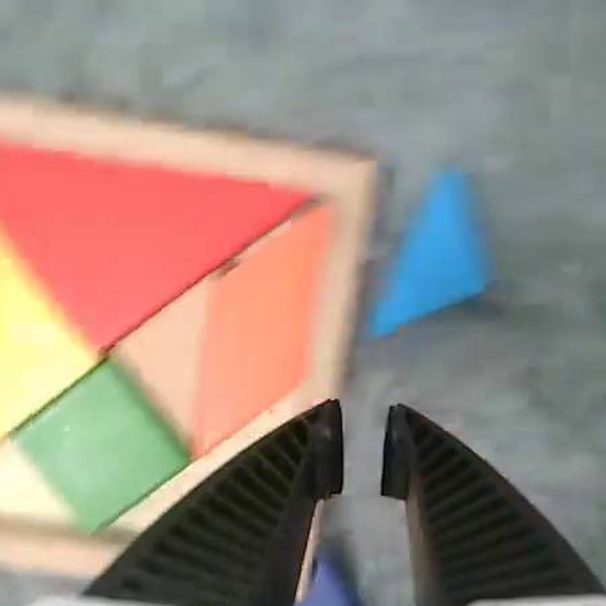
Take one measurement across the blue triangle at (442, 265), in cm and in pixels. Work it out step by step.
Real span ≈ 2.4 cm
Edge pixels: (401, 246), (485, 285)
Span in the image = √((485 - 401)² + (285 - 246)²) = 93 px
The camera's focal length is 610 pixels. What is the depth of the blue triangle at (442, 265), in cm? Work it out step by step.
Depth = focal length × real span / span in the image = 610 × 2.4 / 93 = 15.7 cm
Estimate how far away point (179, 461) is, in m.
0.167
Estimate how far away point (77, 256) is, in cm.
16.2
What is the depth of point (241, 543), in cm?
8.7
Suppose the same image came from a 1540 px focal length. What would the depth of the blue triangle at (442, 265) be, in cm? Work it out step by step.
Depth = focal length × real span / span in the image = 1540 × 2.4 / 93 = 39.7 cm
